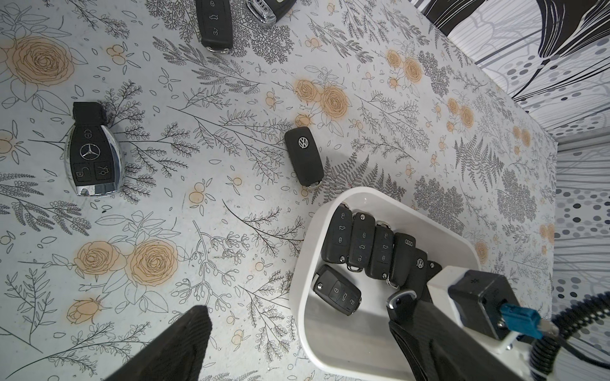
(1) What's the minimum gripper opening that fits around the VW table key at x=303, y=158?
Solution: Roughly 36 millimeters
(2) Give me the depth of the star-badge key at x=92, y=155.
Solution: Roughly 176 millimeters
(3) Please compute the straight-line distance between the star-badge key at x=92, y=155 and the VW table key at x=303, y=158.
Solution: Roughly 188 millimeters
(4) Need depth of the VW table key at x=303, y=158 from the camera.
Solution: Roughly 250 millimeters
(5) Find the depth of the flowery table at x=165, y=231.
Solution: Roughly 204 millimeters
